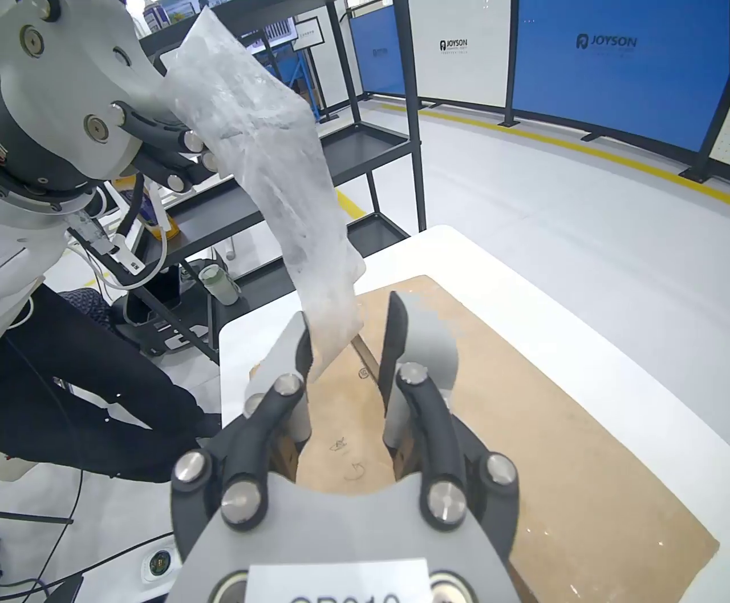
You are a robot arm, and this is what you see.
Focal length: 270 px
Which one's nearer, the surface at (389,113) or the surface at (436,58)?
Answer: The surface at (436,58).
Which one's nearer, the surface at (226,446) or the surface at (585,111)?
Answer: The surface at (226,446).
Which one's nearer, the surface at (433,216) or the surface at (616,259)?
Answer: The surface at (616,259).
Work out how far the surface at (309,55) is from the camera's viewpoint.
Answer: 3.22 meters.
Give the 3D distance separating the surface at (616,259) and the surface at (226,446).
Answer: 1.57 meters.
